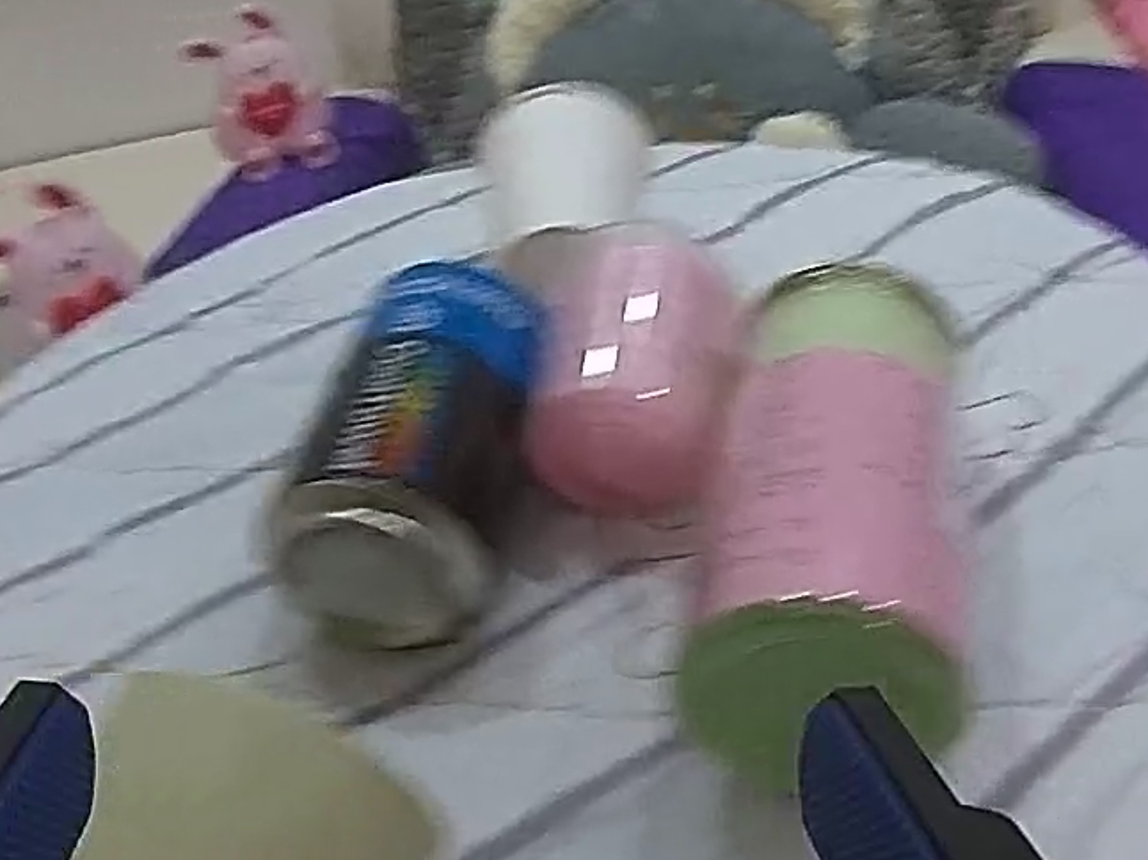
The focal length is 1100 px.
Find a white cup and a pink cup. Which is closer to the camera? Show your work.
White cup: pixel (564, 157), depth ≈ 39.7 cm
Pink cup: pixel (642, 342), depth ≈ 29.9 cm
Depths: 29.9 < 39.7
Closer: pink cup
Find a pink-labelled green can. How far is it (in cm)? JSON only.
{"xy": [830, 565], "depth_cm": 19.7}
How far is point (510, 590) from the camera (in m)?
0.30
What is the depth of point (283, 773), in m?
0.19
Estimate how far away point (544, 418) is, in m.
0.30
